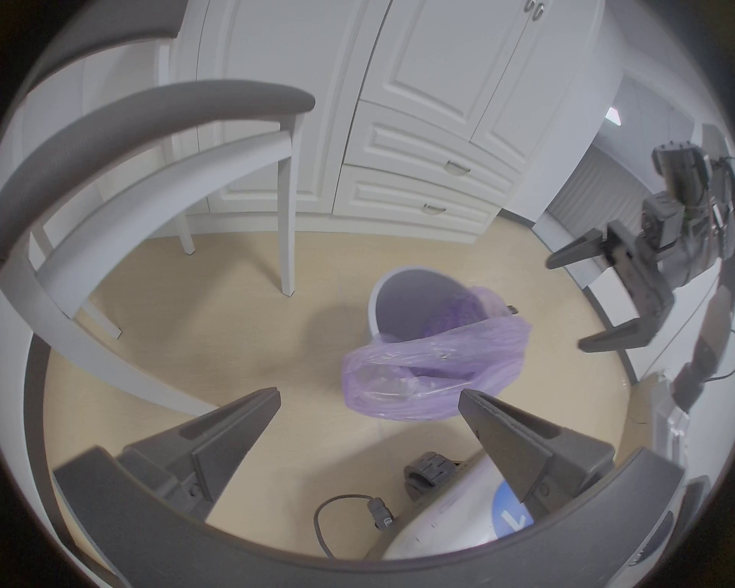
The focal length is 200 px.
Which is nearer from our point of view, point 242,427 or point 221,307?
point 242,427

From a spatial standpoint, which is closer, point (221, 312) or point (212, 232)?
point (221, 312)

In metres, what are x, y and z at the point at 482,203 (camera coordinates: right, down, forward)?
(0.516, -0.410, 0.765)

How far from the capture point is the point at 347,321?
51.2cm

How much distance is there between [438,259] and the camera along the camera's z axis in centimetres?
81.4

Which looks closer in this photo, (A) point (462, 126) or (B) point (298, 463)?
(B) point (298, 463)

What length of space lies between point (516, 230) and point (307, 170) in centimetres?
198.8

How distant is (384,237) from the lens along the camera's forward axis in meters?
0.80

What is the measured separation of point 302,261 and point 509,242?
1487mm

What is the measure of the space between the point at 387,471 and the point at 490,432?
0.40 meters

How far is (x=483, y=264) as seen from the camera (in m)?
0.92

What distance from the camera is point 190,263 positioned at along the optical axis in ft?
1.54

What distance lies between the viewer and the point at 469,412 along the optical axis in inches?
3.10

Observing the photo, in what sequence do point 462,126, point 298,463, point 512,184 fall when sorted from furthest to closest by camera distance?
point 512,184 > point 462,126 > point 298,463

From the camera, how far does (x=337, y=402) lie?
383 mm

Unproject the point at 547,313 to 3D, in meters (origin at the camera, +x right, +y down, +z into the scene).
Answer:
(0.997, 0.105, 0.858)

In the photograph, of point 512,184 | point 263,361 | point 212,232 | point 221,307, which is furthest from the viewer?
point 512,184

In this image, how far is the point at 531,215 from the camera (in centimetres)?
174.5

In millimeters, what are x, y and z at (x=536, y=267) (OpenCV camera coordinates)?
(1282, -210, 1209)

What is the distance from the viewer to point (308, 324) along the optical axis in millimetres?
475

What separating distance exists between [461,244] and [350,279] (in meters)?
0.70

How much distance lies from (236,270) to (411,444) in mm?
637

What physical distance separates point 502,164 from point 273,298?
0.96 meters
